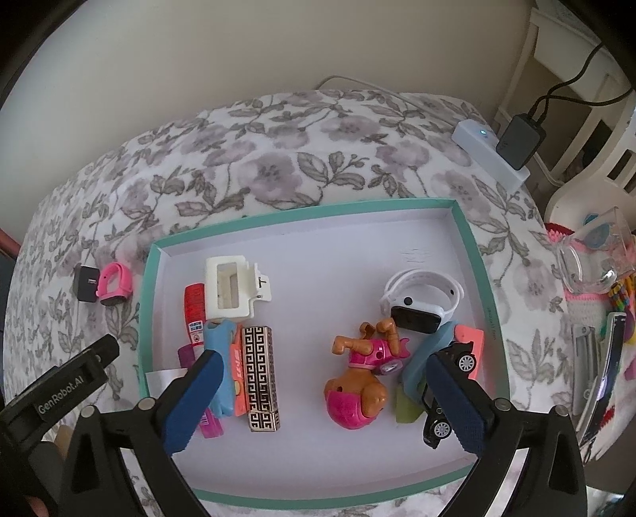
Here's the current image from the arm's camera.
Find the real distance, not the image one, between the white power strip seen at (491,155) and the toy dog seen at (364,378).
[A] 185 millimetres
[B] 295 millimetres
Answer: B
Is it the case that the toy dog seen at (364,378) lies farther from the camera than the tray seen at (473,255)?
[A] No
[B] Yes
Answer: A
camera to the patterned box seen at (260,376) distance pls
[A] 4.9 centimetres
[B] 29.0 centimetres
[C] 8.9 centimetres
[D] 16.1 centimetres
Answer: D
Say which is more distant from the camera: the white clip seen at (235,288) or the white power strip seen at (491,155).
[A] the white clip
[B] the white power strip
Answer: B
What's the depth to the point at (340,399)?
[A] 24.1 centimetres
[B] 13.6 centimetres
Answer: B
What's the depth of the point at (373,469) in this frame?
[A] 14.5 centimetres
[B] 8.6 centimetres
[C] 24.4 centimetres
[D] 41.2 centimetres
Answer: A
